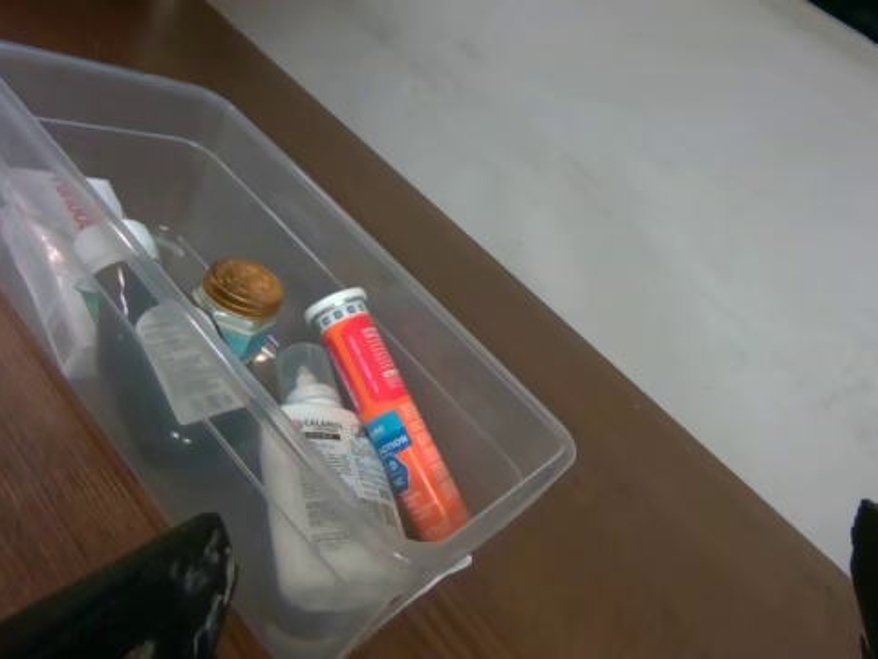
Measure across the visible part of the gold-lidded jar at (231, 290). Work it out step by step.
Physical span ≈ 4.6 cm
Opposite edges: (209, 268), (271, 330)
Span in pixels = √((271 - 209)² + (330 - 268)²) = 88 px
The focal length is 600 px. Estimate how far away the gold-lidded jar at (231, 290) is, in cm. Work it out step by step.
Distance from the camera = focal length × physical span / span in pixels = 600 × 4.6 / 88 = 31.4 cm
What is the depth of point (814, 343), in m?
0.571
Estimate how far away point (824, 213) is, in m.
0.551
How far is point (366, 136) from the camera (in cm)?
77.5
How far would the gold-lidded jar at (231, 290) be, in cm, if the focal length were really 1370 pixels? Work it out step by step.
Distance from the camera = focal length × physical span / span in pixels = 1370 × 4.6 / 88 = 71.6 cm
